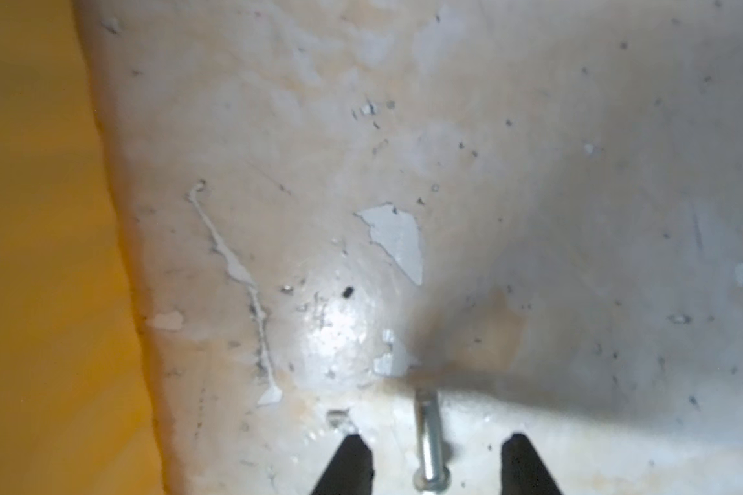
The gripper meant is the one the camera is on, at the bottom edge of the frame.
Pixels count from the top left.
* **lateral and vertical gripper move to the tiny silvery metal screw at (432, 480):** 0.1 centimetres right; 2.0 centimetres down
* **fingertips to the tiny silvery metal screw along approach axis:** 1.1 centimetres
